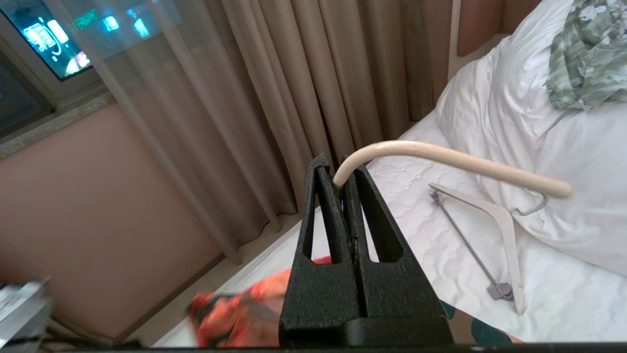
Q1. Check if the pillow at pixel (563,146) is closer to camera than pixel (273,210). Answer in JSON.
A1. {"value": true}

